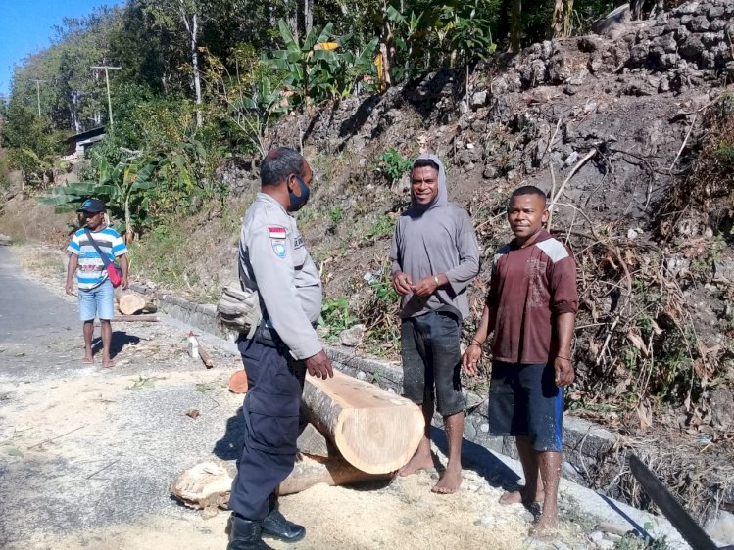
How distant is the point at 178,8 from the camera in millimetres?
25010

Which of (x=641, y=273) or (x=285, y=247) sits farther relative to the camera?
(x=641, y=273)

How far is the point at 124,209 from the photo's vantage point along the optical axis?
54.4 feet

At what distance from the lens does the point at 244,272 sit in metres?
3.17

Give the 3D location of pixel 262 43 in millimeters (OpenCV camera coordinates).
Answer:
(-4014, -8871, 23685)

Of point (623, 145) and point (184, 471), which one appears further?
point (623, 145)

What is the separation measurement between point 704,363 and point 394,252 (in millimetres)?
2137

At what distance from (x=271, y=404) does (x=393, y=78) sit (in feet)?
34.4

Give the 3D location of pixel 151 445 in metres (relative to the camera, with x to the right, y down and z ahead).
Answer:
(-1.58, 1.26, 4.54)

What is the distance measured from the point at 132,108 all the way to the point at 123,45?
23.6 feet

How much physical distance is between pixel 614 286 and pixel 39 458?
4.31 meters

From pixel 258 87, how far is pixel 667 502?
46.6 feet

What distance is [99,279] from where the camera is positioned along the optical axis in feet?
21.5

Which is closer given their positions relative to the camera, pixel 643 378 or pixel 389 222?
pixel 643 378

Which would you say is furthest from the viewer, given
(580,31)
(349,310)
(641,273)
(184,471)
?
(580,31)

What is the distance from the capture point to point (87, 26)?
57.0 meters

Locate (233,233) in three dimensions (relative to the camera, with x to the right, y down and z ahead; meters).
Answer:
(-2.72, -0.85, 12.64)

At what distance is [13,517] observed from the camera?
3465 millimetres

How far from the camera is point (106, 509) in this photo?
357 cm

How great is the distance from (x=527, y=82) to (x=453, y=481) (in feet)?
21.0

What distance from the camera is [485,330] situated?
3.57 m

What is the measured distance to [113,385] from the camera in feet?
19.9

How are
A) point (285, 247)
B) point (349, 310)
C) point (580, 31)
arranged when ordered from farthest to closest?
point (580, 31) > point (349, 310) > point (285, 247)
